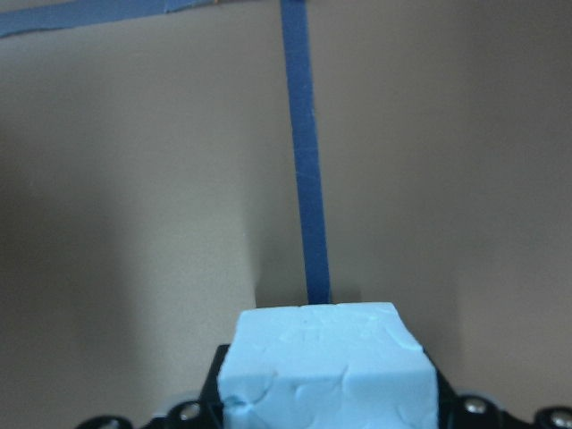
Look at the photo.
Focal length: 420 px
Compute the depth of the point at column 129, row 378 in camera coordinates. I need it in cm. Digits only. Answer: 18.8
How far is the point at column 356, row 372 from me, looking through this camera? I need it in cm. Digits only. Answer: 12.0
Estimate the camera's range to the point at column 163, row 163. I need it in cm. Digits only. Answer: 17.3
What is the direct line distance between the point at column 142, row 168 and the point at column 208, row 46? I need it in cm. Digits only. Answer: 5.7
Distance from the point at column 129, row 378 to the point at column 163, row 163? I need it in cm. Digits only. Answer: 9.9
